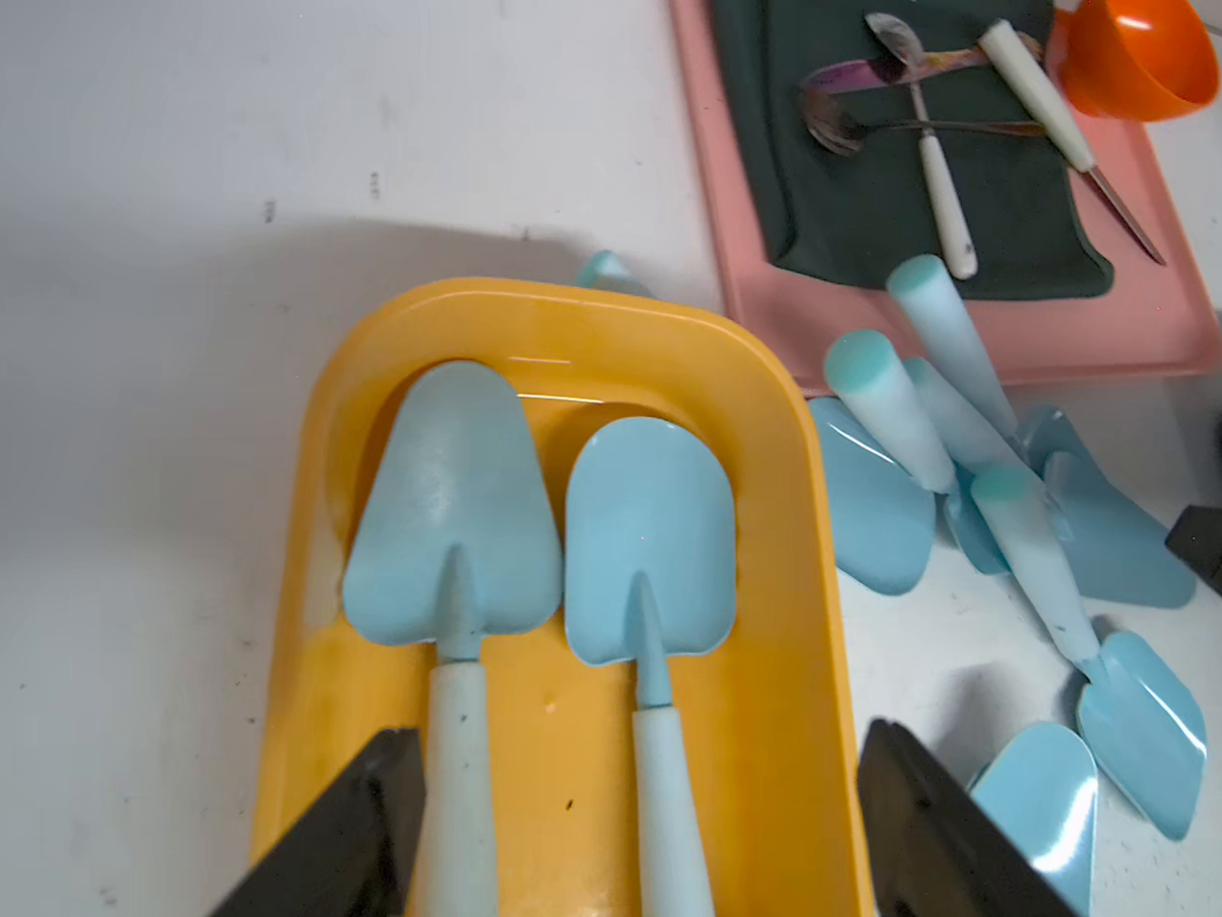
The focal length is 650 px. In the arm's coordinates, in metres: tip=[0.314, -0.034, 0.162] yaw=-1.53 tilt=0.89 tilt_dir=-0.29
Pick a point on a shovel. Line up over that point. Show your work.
Shovel: pixel (452, 565)
Spot straight below the gripper: (493, 691)
Error right in the picture ≈ -0.015 m
Error up in the picture ≈ 0.038 m
Picture right, in the arm's axes = (cos(yaw), sin(yaw)) = (cos(-1.53), sin(-1.53)) = (0.041, -0.999)
Picture up, in the arm's axes = (-sin(yaw), cos(yaw)) = (0.999, 0.041)
Move = error right * picture right + error up * picture up = -0.015 * (0.041, -0.999) + 0.038 * (0.999, 0.041) = (0.037, 0.017) m
New position = tip + move = (0.314, -0.034) + (0.037, 0.017) = (0.351, -0.017) m
Distance to move = sqrt(0.037^2 + 0.017^2) = 0.041 m
Lined up to begin with (within 0.02 m)? 0.041 >= 0.02, so no
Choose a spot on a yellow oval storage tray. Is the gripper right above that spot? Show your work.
Yellow oval storage tray: pixel (599, 357)
Spot straight below the gripper: (493, 691)
Error right in the picture ≈ 0.027 m
Error up in the picture ≈ 0.107 m
Picture right, in the arm's axes = (cos(yaw), sin(yaw)) = (cos(-1.53), sin(-1.53)) = (0.041, -0.999)
Picture up, in the arm's axes = (-sin(yaw), cos(yaw)) = (0.999, 0.041)
Move = error right * picture right + error up * picture up = 0.027 * (0.041, -0.999) + 0.107 * (0.999, 0.041) = (0.108, -0.023) m
New position = tip + move = (0.314, -0.034) + (0.108, -0.023) = (0.422, -0.057) m
Distance to move = sqrt(0.108^2 + (-0.023)^2) = 0.110 m
Lined up (within 0.02 m)? 0.110 >= 0.02, so no
